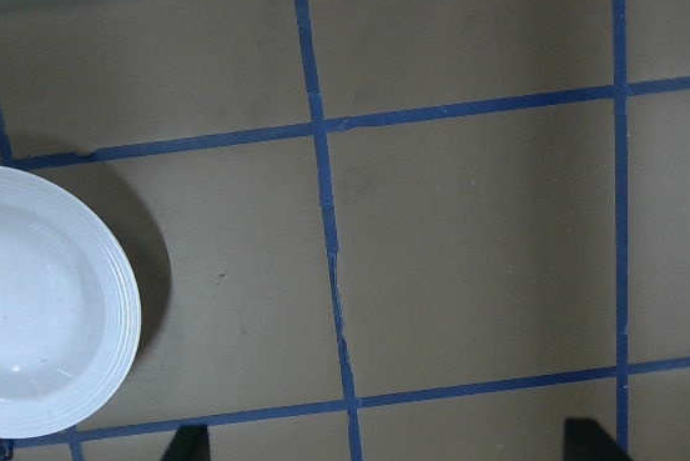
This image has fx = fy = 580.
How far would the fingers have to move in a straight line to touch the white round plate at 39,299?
About 40.4 cm.

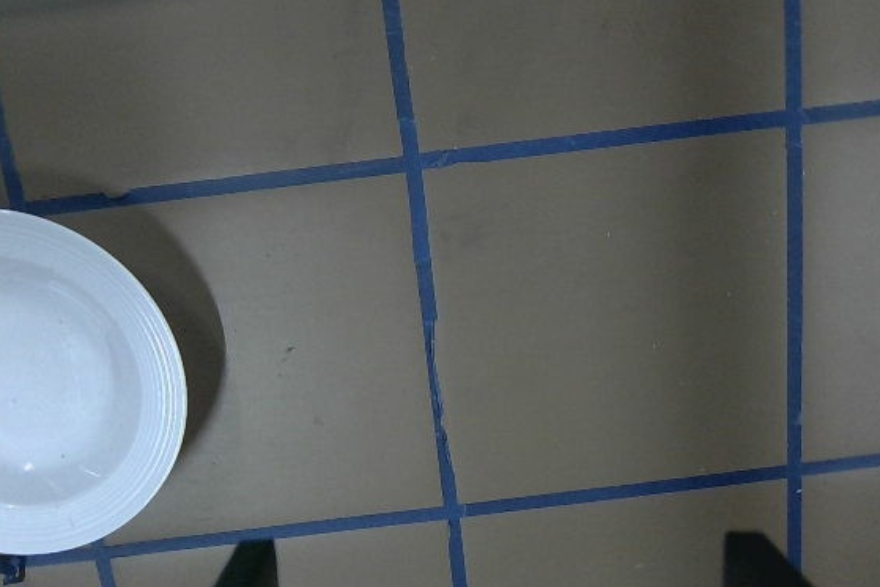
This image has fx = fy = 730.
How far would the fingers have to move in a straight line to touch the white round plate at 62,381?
About 40.3 cm.

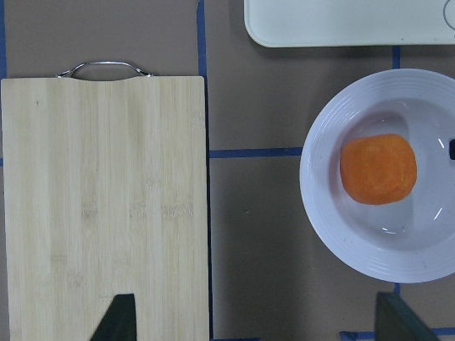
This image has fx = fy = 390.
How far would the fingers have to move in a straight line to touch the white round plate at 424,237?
About 41.2 cm.

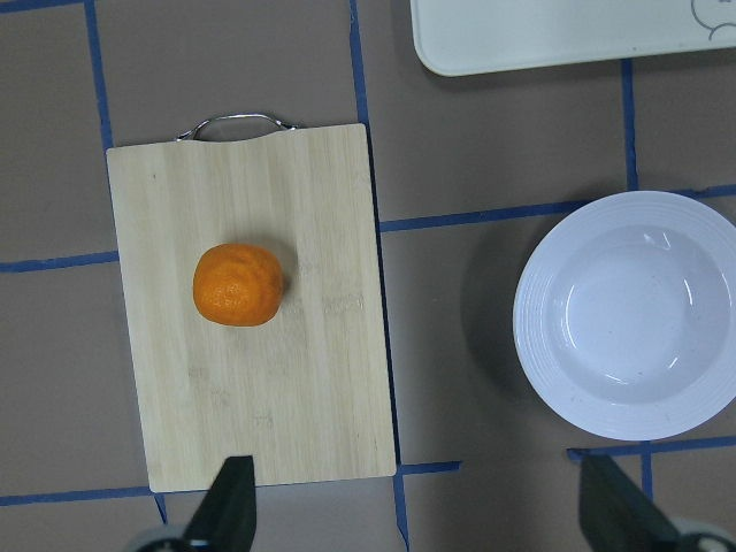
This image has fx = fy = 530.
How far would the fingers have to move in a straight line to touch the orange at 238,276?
About 30.6 cm.

